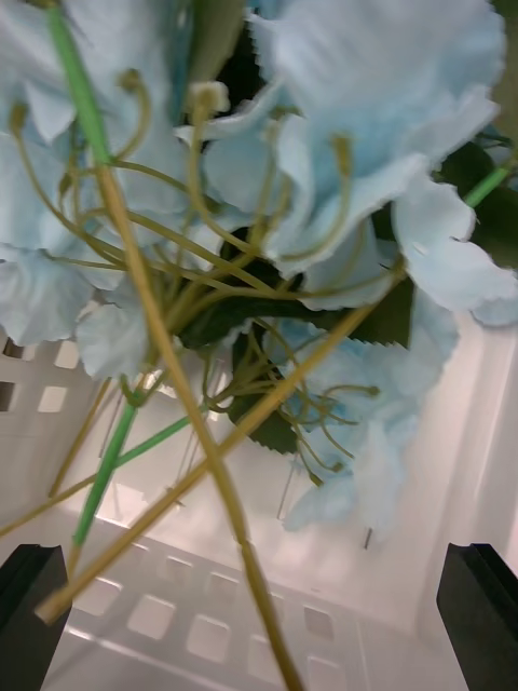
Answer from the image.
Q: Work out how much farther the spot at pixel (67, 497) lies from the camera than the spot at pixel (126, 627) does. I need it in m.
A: 0.079 m.
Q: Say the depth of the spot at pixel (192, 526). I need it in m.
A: That's 0.240 m.
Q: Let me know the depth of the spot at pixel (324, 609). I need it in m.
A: Somewhere near 0.219 m.
